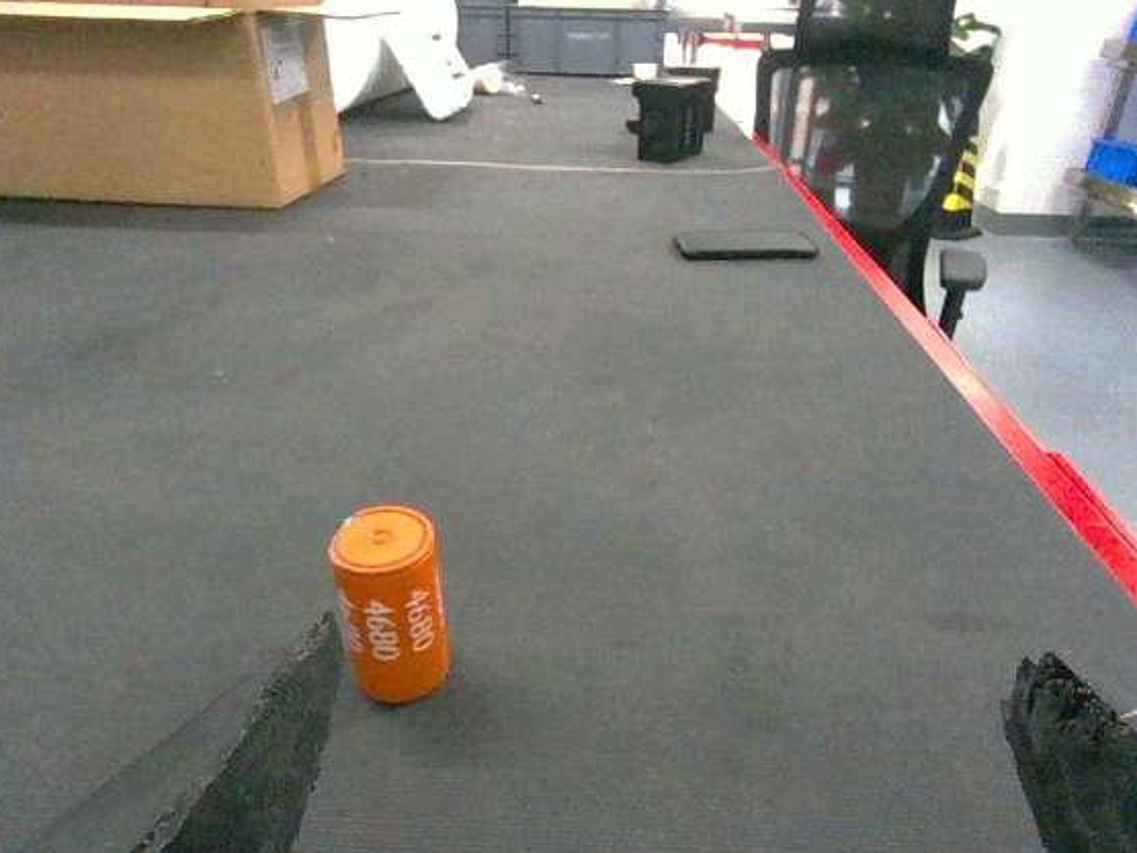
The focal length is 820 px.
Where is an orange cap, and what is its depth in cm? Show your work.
Position in the image: (388, 603)
Edges: (376, 508), (404, 703)
Size in the image = sqrt((404 - 376)**2 + (703 - 508)**2) = 197 px
Physical size ~ 9.0 cm
Distance from the camera = focal length * physical size / size in the image = 820 * 9.0 / 197 = 37.5 cm
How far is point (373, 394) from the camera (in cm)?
65.6
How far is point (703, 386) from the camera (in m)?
0.685
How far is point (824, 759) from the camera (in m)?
0.354
